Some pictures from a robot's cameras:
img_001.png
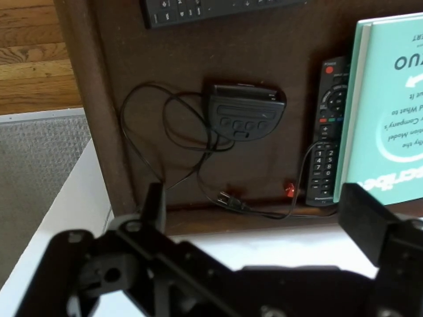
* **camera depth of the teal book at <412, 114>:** 15.5 inches.
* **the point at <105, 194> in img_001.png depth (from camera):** 25.5 inches.
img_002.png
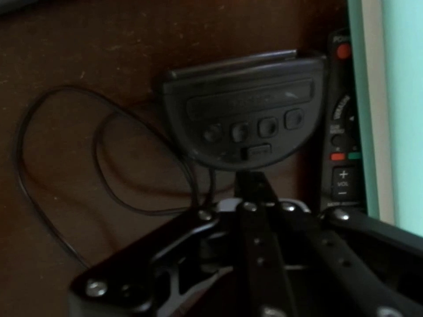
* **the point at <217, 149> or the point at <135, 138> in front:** The point at <217, 149>.
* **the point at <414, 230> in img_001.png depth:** 4.6 inches.
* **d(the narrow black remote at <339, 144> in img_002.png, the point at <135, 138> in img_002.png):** 5.1 inches.
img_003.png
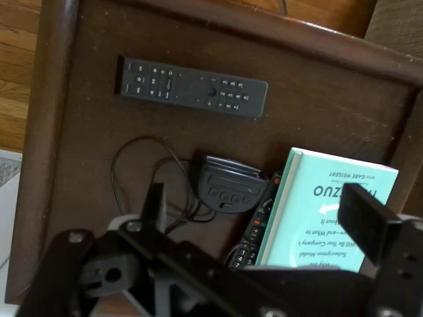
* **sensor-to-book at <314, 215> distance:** 16.7 inches.
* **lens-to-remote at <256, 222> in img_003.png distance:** 17.3 inches.
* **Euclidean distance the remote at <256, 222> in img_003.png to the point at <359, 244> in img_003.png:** 11.7 inches.
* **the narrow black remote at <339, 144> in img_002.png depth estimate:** 8.0 inches.
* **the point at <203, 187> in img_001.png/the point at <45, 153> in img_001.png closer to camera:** The point at <203, 187> in img_001.png.
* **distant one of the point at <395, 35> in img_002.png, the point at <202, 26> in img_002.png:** The point at <202, 26> in img_002.png.
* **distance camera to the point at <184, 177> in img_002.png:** 8.9 inches.
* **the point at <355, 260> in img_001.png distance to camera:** 18.9 inches.
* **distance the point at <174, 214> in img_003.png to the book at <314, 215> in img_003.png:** 7.2 inches.
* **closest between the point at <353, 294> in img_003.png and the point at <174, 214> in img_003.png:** The point at <353, 294> in img_003.png.
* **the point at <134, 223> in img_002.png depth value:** 9.2 inches.
